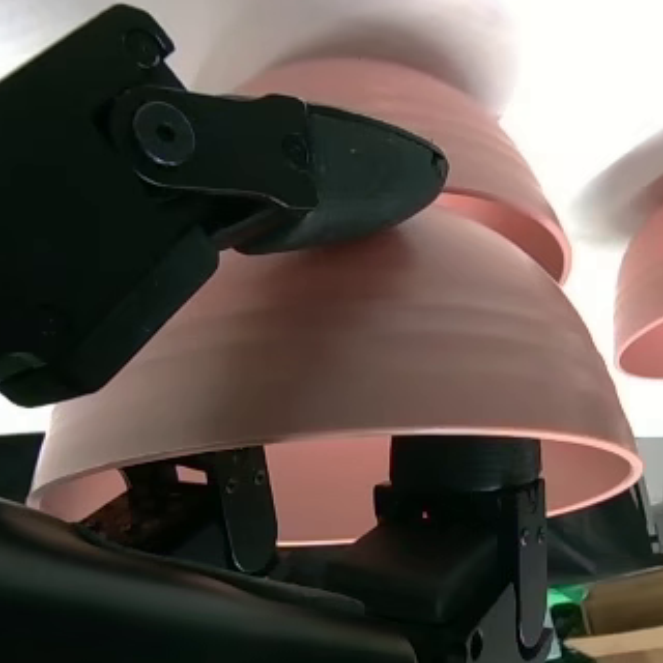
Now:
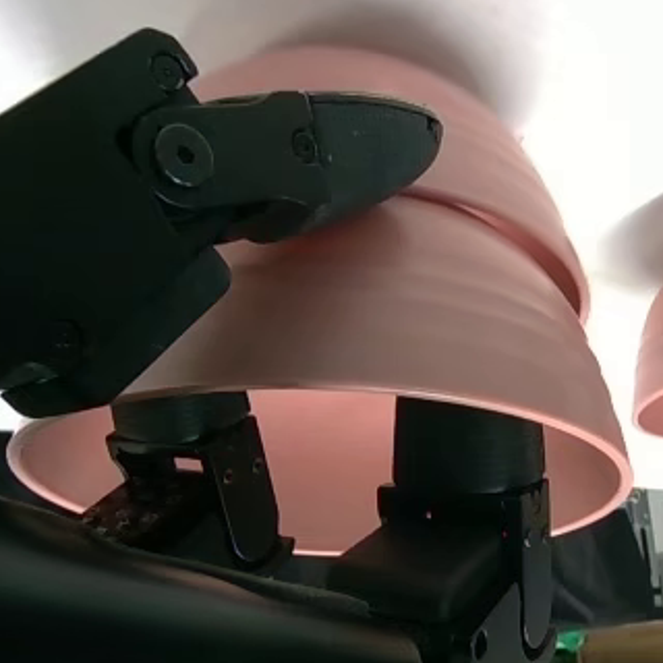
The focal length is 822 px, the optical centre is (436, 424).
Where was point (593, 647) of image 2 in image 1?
[597, 601]
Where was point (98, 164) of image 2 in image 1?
on the gripper
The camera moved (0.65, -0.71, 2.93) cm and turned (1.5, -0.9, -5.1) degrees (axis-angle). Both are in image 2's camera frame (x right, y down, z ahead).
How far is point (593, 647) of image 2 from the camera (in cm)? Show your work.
Match in image 1: (597, 601)
Lens distortion: small
Without the rotation = (597, 601) rotated by (-1.5, 0.9, 5.1) degrees = (594, 639)
Parallax in y = 639 − 647 = -8 px, too small to triangulate
Depth by eye ≈ 182.2 cm
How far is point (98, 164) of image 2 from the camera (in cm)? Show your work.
Match in image 1: it moves with the camera, so can't triangulate
Depth by eye ≈ 8.1 cm
